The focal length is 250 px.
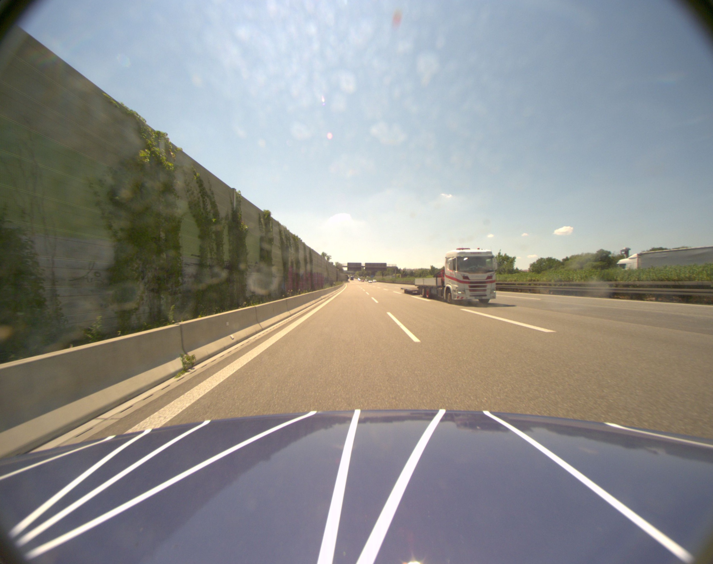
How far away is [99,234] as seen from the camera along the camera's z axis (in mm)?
5035

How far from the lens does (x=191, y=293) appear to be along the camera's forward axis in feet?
25.4

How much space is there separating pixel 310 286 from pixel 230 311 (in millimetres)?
18840

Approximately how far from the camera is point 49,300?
4205 millimetres

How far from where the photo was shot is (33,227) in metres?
4.00

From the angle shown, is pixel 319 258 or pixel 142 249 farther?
pixel 319 258

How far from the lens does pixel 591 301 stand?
661 inches

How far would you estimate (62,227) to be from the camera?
14.4ft

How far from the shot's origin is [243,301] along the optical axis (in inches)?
453

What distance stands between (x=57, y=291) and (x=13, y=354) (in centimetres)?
116

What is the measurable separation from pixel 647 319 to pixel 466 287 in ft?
27.7

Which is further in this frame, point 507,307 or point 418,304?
point 418,304

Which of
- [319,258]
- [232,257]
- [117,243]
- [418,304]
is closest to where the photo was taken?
[117,243]

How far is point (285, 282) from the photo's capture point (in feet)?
60.0

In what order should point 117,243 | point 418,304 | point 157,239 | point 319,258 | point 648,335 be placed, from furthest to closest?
point 319,258 → point 418,304 → point 648,335 → point 157,239 → point 117,243

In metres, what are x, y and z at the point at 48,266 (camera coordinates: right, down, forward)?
(-5.21, -0.31, 4.22)

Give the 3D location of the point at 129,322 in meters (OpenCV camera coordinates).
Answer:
(-5.09, 0.84, 5.58)

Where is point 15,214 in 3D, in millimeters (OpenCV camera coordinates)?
(-5205, -1059, 3803)

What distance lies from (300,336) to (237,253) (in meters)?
5.19

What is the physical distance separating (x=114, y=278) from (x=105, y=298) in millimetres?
443

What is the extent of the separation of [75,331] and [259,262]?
8.94m

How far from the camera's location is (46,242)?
165 inches
